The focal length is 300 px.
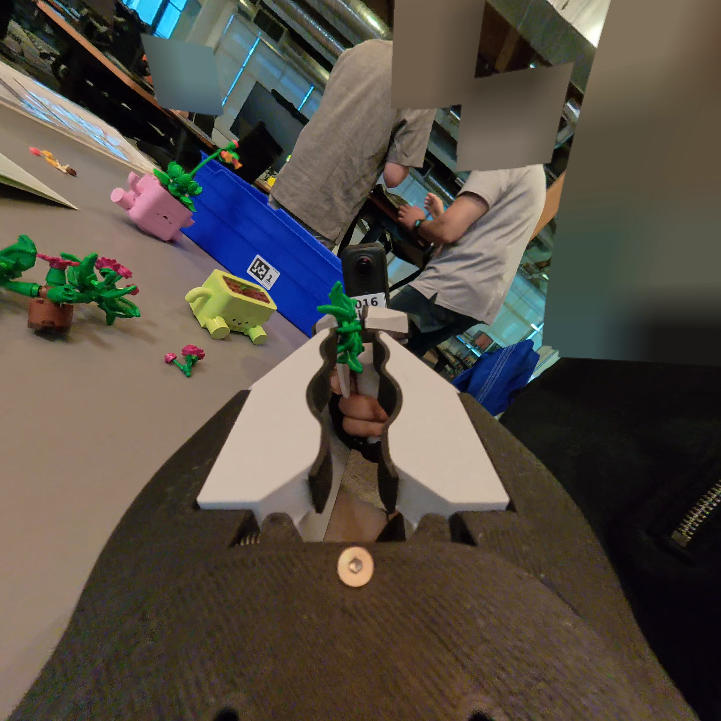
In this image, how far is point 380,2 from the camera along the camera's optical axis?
371.9 cm

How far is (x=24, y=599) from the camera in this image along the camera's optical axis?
0.291 ft

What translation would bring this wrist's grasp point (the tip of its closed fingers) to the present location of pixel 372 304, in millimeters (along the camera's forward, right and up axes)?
(159, 13, 43)

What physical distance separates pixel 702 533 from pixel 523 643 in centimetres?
17.8

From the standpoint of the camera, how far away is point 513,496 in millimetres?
65

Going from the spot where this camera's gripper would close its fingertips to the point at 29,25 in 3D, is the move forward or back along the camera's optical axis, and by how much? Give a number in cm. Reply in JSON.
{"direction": "forward", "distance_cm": 330.7}

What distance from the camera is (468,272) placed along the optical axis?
1.086 m

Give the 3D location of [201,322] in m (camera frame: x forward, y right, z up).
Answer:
(0.265, -0.139, 0.033)

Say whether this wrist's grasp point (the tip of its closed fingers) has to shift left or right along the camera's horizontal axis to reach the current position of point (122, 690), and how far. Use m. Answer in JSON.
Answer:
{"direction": "left", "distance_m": 0.030}

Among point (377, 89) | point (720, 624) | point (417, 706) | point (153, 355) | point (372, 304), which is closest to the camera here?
point (417, 706)

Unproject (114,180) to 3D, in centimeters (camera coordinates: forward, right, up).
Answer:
(39.6, -32.3, 23.6)

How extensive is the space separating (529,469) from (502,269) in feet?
3.864

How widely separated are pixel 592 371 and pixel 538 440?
0.250ft

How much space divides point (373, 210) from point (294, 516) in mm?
1784

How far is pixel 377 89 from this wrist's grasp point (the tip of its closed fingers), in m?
1.221

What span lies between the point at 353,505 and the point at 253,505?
18.2cm

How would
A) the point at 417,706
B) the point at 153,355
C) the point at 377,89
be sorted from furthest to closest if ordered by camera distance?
the point at 377,89, the point at 153,355, the point at 417,706

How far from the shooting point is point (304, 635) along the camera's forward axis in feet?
0.141

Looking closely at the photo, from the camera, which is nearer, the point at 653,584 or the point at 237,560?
the point at 237,560

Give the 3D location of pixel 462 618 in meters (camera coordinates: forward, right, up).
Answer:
(0.045, 0.015, -0.038)

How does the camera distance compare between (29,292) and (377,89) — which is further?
(377,89)

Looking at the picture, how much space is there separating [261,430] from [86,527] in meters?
0.090

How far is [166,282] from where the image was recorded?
0.938 feet

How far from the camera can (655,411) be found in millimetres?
201

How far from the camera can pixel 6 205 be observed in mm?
216

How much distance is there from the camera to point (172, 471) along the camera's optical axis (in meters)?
0.070

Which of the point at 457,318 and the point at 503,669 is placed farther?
the point at 457,318
